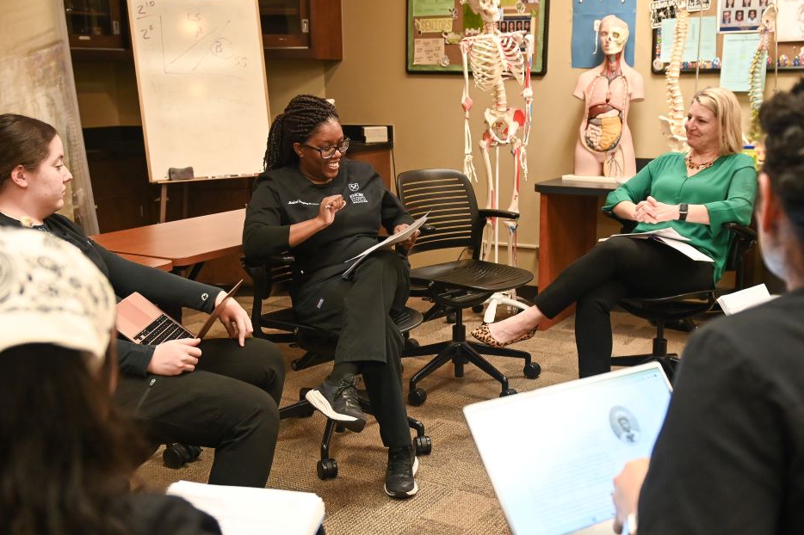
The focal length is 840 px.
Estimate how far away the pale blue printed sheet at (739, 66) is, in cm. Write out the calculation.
Endpoints: (743, 33), (743, 92)
Real span ≈ 30.6 cm
Apparent span = 92 − 33 = 59 px
Depth = focal length × real span / apparent span = 840 × 30.6 / 59 = 435.7 cm
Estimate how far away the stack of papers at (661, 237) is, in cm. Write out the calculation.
Endpoints: (603, 238), (714, 261)
Real span ≈ 40.7 cm
Apparent span = √((714 − 603)² + (261 − 238)²) = 113 px
Depth = focal length × real span / apparent span = 840 × 40.7 / 113 = 302.5 cm
